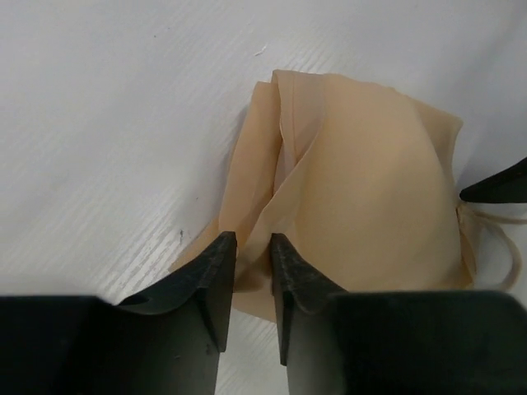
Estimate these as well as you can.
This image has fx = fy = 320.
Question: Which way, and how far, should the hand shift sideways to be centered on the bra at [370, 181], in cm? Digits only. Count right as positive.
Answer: 5.5

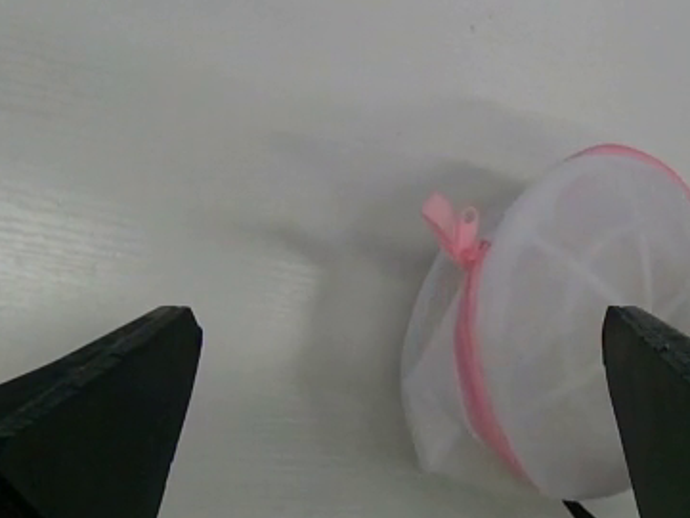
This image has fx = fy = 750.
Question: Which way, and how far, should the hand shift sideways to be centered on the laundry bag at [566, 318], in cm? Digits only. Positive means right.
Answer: 6.0

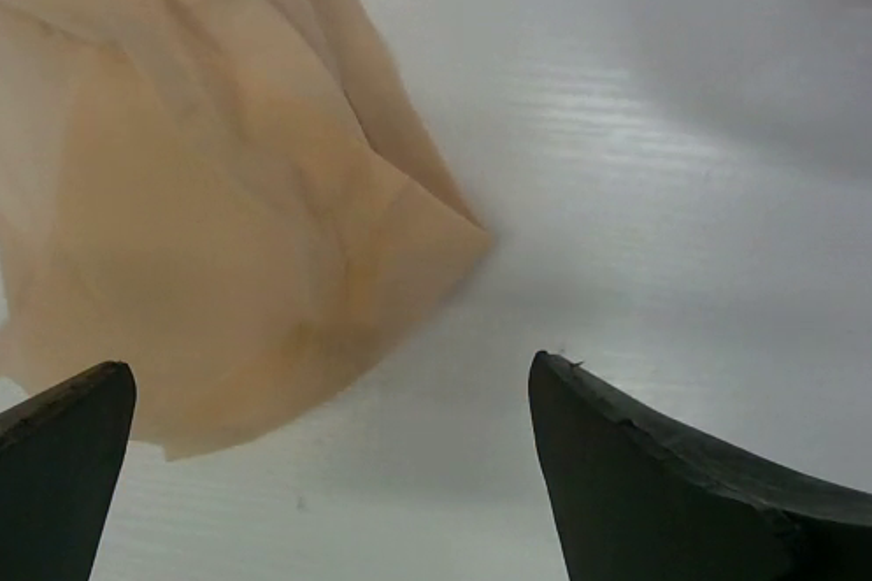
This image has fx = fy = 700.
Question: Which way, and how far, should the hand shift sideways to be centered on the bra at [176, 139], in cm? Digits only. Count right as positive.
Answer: -4.8

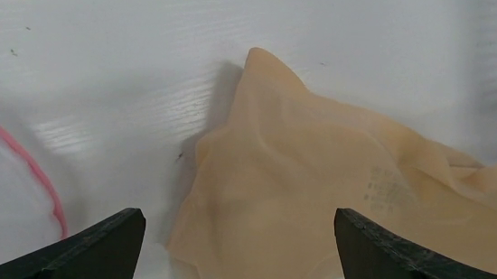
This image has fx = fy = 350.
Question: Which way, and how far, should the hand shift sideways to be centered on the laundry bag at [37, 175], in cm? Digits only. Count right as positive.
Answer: -10.7

